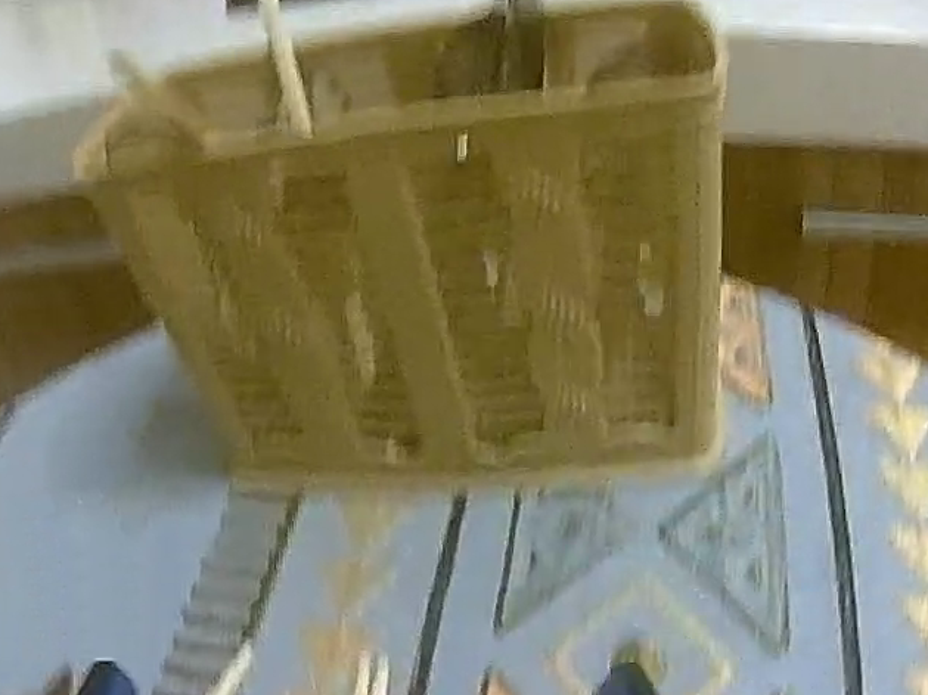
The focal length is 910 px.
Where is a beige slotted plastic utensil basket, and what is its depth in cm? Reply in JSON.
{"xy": [452, 258], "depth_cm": 24.8}
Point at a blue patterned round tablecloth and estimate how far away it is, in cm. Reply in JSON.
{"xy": [891, 686], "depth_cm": 22.9}
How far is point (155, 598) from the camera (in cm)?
32.4
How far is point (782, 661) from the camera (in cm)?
24.6
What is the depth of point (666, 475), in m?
0.302
